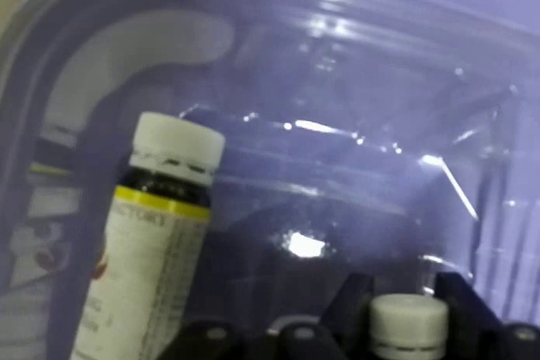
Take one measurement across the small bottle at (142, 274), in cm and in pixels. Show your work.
Physical size ~ 2.4 cm
Edge pixels: (98, 262), (189, 287)
Size in pixels = sqrt((189 - 98)**2 + (287 - 262)**2) = 94 px
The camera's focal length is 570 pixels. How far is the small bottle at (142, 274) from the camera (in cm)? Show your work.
Distance = focal length * physical size / size in pixels = 570 * 2.4 / 94 = 14.6 cm
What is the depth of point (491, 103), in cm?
19.0
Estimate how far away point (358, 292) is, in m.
0.15
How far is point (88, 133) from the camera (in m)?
0.15
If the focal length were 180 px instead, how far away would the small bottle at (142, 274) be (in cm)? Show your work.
Distance = focal length * physical size / size in pixels = 180 * 2.4 / 94 = 4.6 cm
